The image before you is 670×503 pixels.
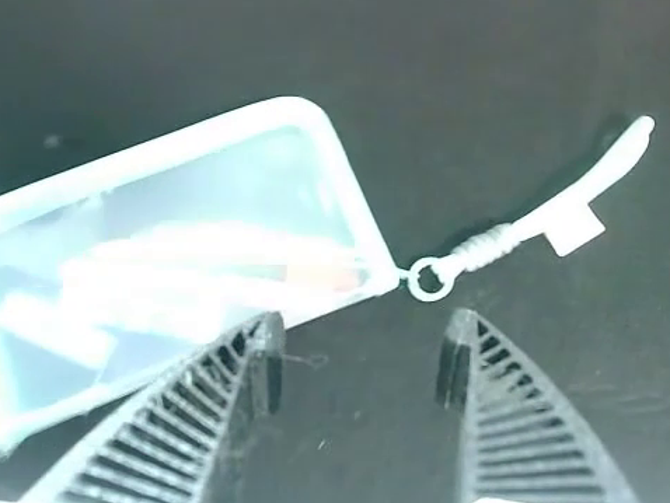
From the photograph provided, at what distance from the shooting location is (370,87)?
388mm

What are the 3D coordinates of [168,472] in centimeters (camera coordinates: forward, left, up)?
(9.3, 2.4, -3.2)

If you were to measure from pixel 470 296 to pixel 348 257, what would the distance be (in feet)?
0.232

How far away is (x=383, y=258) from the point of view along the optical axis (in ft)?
1.183

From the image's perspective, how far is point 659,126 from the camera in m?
0.387

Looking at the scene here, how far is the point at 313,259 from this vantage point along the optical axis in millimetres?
360

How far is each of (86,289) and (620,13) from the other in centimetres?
36.7

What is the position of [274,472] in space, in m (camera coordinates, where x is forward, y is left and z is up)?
(0.333, 0.032, -0.115)

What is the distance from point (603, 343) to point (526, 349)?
0.137 ft

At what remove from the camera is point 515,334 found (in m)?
0.352

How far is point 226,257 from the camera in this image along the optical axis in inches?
14.17

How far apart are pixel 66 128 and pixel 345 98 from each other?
17.1 cm

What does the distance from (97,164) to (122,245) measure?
0.054m

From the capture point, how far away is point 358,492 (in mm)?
332

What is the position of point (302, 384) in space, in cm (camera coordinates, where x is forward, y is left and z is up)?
(34.4, 1.8, -7.2)

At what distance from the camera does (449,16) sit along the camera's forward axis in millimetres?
403

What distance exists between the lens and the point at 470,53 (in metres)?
0.396

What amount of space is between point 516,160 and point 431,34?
0.317 feet
